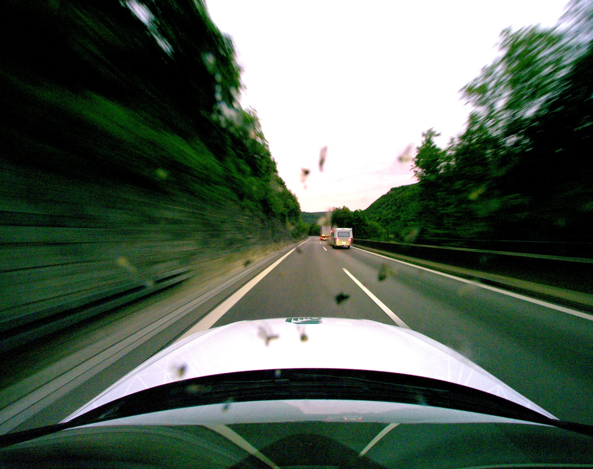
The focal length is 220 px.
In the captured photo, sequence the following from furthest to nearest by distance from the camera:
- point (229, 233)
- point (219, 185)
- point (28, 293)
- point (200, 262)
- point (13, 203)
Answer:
point (219, 185) > point (229, 233) > point (200, 262) > point (13, 203) > point (28, 293)

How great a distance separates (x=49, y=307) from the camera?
284cm

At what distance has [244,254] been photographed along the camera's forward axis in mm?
11567

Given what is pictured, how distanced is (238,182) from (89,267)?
1180 cm

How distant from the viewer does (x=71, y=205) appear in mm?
3634

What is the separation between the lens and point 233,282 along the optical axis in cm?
712

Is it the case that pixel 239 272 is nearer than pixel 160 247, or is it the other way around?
pixel 160 247

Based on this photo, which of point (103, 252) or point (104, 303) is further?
point (103, 252)

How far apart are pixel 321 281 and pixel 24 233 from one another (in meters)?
6.20

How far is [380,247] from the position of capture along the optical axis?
19.5 metres

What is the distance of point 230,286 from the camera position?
6622 millimetres

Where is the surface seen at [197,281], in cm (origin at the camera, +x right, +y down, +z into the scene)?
(-297, 138, 639)

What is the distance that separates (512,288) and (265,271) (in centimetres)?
785

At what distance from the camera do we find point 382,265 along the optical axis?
11.0m

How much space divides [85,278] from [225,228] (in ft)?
22.6

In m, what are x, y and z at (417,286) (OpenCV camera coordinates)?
(3.43, 1.52, 6.49)

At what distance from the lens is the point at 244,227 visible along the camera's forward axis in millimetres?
13477

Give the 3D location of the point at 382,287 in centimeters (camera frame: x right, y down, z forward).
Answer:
(234, 153, 633)

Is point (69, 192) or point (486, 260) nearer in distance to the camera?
point (69, 192)

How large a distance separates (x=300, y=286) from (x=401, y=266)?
6.22 meters

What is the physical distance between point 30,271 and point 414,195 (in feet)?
153

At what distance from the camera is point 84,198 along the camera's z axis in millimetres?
3912

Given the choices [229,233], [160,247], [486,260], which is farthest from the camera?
[229,233]
